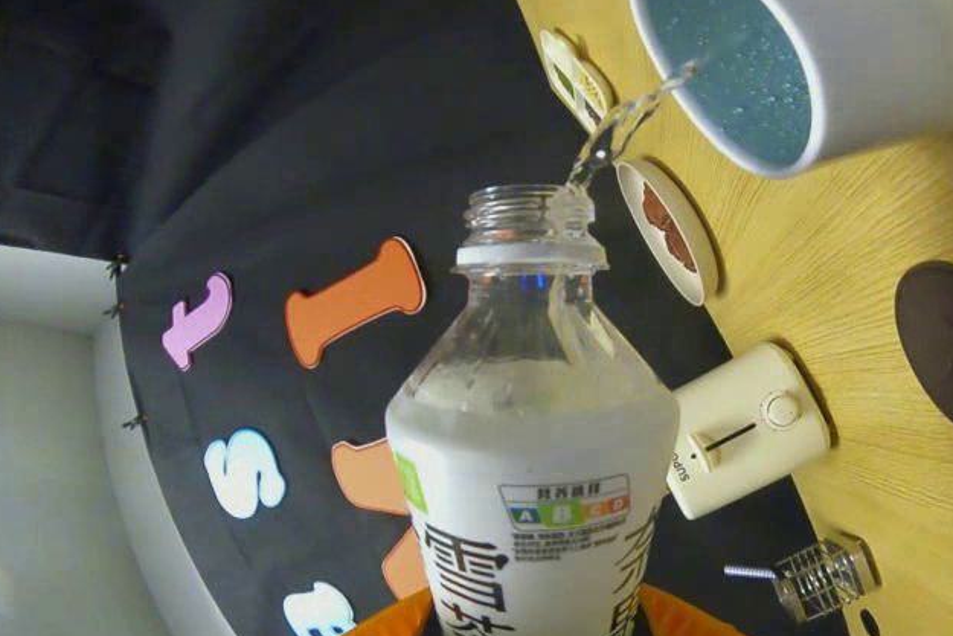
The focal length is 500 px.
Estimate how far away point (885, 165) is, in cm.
16.3
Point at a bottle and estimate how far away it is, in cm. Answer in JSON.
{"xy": [529, 418], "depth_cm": 7.8}
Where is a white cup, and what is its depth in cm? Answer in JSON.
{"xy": [848, 60], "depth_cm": 6.2}
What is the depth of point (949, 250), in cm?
15.4
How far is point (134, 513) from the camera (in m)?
1.51
